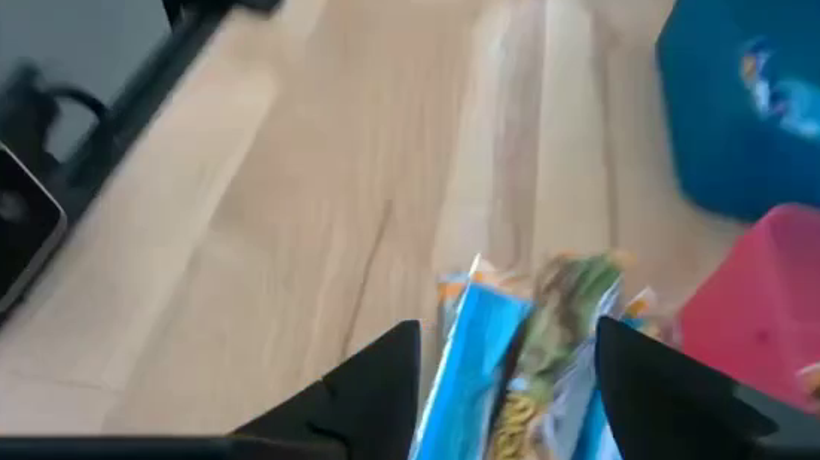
Alignment to the blue-green bar at (x=524, y=387), two components please: lateral and vertical. Measure in m.
0.013 right, 0.051 down

Looking at this photo, what's the depth of the blue-green bar at (x=524, y=387) in m? Just the number.
0.175

